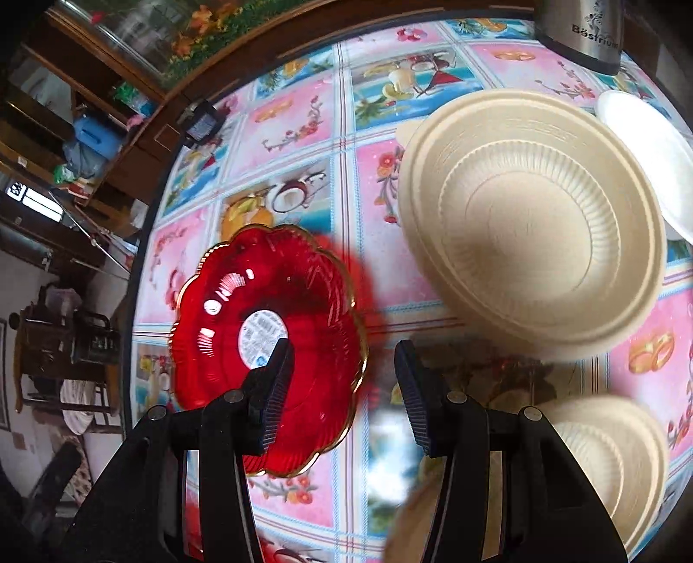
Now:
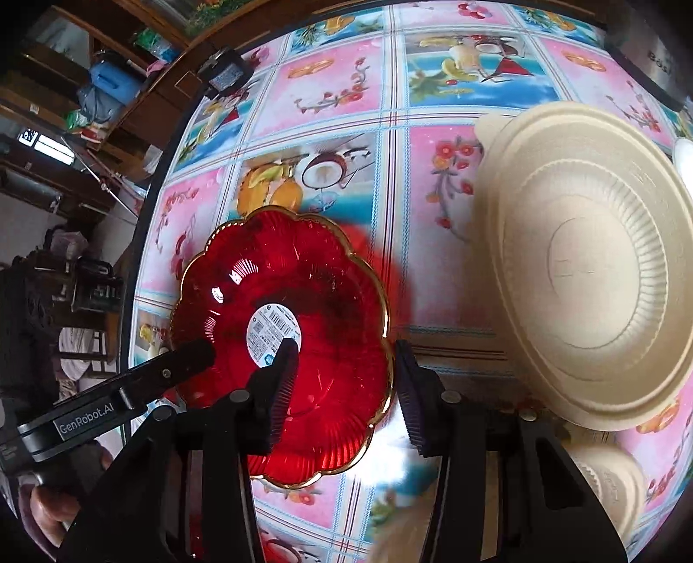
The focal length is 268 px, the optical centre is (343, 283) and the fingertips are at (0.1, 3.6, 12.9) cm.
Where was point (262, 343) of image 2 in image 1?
[253, 347]
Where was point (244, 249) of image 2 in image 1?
[231, 267]
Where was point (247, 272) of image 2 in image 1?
[235, 286]
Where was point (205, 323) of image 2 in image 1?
[200, 339]
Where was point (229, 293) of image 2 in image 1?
[220, 309]
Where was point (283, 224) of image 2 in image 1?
[262, 238]
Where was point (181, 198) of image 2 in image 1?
[171, 239]
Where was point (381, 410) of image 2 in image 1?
[357, 384]
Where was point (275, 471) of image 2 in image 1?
[268, 461]
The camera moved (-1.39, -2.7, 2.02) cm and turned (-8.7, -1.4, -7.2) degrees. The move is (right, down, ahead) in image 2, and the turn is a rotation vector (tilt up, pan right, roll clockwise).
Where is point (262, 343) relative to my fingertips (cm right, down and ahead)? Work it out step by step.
Match in image 1: (253, 347)
Lens distortion: small
With the camera's turn undone = (253, 347) rotated by (8.7, 1.4, 7.2) degrees = (257, 294)
Shift in y = 294 - 343 = -49 px
Pixels from centre = 294 - 283 = 11 px
Depth = (focal length * move down - pixels from centre * move ahead) / shift = (268 * (-2.7) - 11 * 2.02) / (-49) = (-723.6 - 22.22) / (-49) = -745.82 / (-49) = 15.2 cm
Right of the camera: about -4.8 cm
Down from the camera: about 3.6 cm
Offset = (right, down, depth) - fingertips = (-4.8, 3.6, 15.2) - (0.1, 3.6, 12.9) = (-4.9, 0.0, 2.3) cm
If I closed now, would that point be between the fingertips? no
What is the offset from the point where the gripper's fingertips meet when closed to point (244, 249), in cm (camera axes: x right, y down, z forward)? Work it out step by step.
Match in image 1: (231, 267)
Lens distortion: small
With the camera's turn undone = (231, 267) rotated by (8.7, 1.4, 7.2) degrees = (241, 212)
Shift in y = 212 - 249 = -37 px
Pixels from centre = 212 - 283 = -71 px
Depth = (focal length * move down - pixels from centre * move ahead) / shift = (268 * (-2.7) - (-71) * 2.02) / (-37) = (-723.6 - (-143.42)) / (-37) = -580.18 / (-37) = 15.7 cm
Right of the camera: about -6.1 cm
Down from the camera: about -2.1 cm
Offset = (right, down, depth) - fingertips = (-6.1, -2.1, 15.7) - (0.1, 3.6, 12.9) = (-6.2, -5.7, 2.8) cm
If I closed now, would that point be between the fingertips? no
